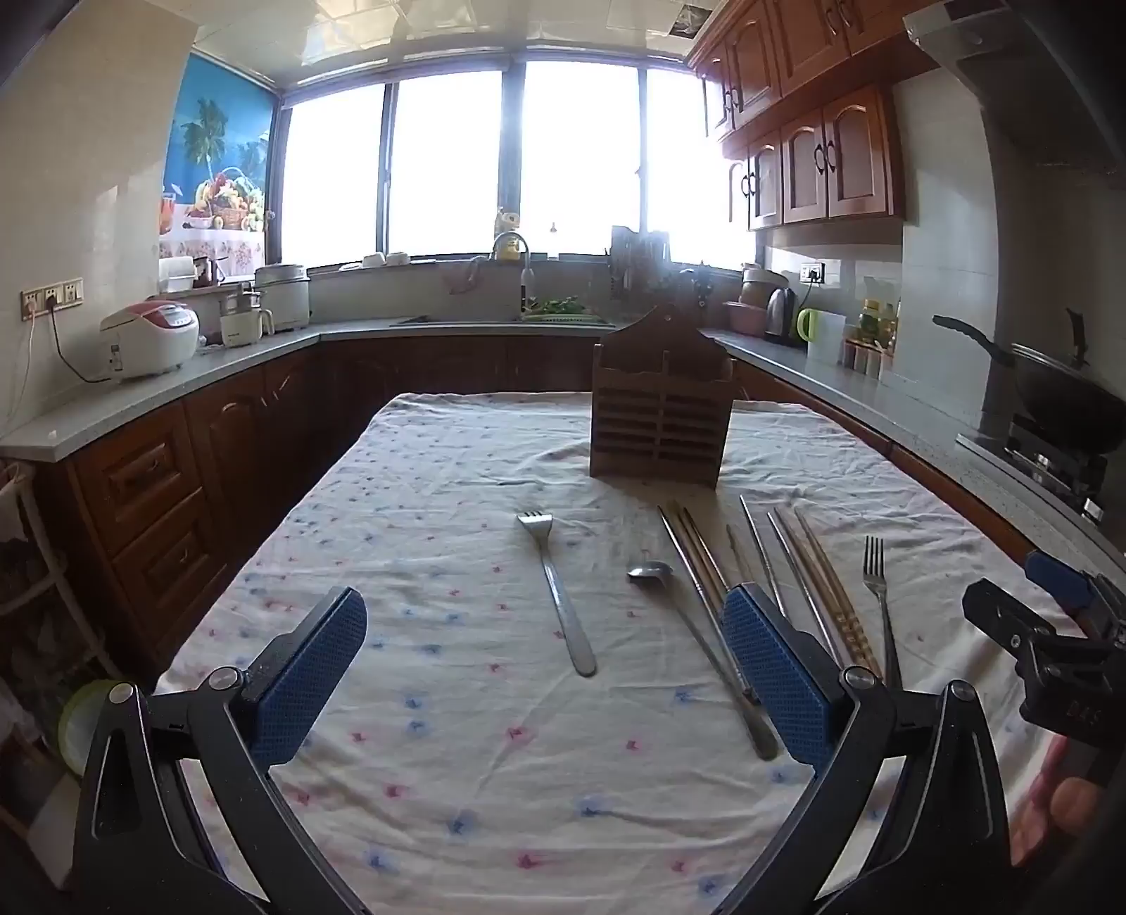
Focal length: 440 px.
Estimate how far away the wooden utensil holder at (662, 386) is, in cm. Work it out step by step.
Physical size ≈ 14.6 cm
Edges: (591, 387), (732, 401)
Apparent size = √((732 - 591)² + (401 - 387)²) = 142 px
Distance from the camera = focal length × physical size / apparent size = 440 × 14.6 / 142 = 45.2 cm
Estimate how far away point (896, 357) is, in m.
0.834
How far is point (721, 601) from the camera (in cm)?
28.0
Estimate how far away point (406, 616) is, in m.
0.263
